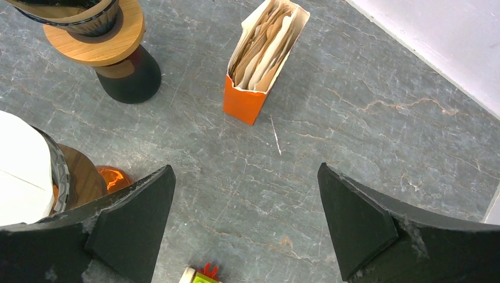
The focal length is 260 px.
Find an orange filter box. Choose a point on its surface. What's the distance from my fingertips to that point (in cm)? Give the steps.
Where the fingertips would meet: at (246, 171), depth ≈ 15.0 cm
Orange filter box: at (243, 101), depth ≈ 33.2 cm
Ahead = object depth - fingertip depth = 33.2 - 15.0 = 18.2 cm
Right of the fingertips ≈ -0.5 cm
Down from the fingertips ≈ -7.0 cm
Distance = √(ahead² + right² + down²) = √(18.2² + (-0.5)² + (-7.0)²) = 19.5 cm
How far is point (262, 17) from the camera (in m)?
0.31
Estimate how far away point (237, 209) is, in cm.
38.7
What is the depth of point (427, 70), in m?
0.49
